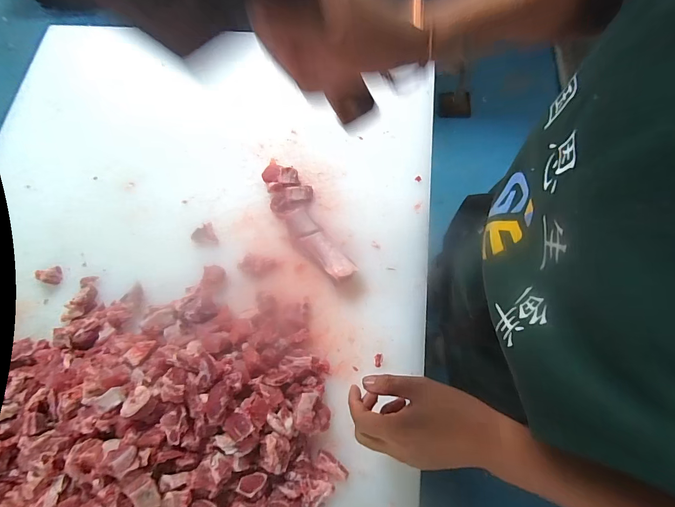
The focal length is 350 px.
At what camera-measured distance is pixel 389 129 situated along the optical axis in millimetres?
588

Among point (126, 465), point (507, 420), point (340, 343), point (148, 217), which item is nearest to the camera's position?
point (507, 420)

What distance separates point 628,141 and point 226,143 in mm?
558

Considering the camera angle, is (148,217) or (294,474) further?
(148,217)

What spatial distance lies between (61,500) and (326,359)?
32.5cm

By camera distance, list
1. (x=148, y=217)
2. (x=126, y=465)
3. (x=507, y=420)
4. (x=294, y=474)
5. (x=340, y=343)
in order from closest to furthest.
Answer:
(x=507, y=420) → (x=126, y=465) → (x=294, y=474) → (x=340, y=343) → (x=148, y=217)

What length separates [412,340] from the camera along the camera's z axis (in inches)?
19.23

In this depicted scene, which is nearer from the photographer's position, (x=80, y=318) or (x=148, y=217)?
(x=80, y=318)

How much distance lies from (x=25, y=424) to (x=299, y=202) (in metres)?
0.446

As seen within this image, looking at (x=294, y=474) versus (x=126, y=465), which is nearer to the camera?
(x=126, y=465)

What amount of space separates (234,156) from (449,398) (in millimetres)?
490

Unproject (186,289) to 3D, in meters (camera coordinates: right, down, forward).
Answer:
(-0.228, 0.054, 0.522)

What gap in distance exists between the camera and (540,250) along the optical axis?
0.230 meters

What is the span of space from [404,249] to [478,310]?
16.1 centimetres

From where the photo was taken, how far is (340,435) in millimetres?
464

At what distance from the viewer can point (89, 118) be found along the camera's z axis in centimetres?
60.6

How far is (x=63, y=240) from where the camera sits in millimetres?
549

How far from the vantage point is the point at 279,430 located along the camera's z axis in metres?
0.432

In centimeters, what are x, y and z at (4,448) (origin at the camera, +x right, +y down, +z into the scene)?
(-41.6, 24.4, 43.2)

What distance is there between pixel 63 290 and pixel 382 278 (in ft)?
1.585

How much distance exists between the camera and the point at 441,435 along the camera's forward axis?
323 millimetres

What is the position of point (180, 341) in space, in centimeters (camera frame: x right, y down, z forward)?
(-21.2, 11.9, 46.6)

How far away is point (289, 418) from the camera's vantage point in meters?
0.438
